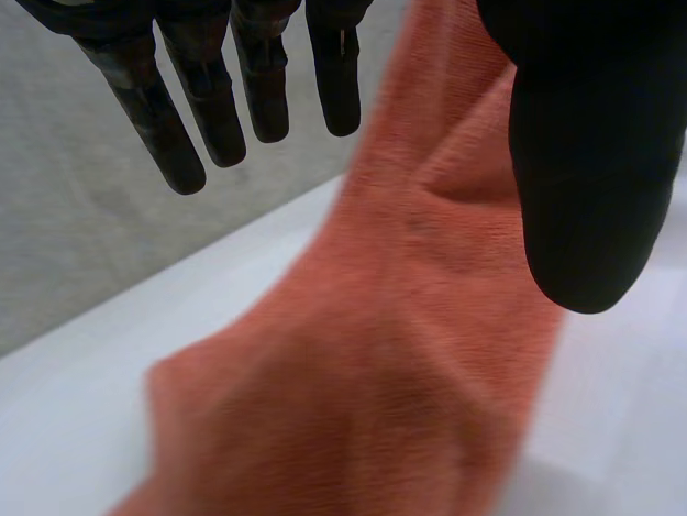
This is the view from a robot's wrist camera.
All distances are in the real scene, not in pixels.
Going straight from the spot at (117, 316) to the spot at (255, 204) covers 28.2 cm.
Measured point to point, the spot at (96, 128) and the spot at (26, 274) are 18.6 cm apart.
The image puts the spot at (117, 316) at a depth of 44.1 cm.
The actual distance between the spot at (63, 188) and the spot at (10, 227) is close to 6.7 cm.
The image puts the spot at (34, 62) at a depth of 47.0 cm.
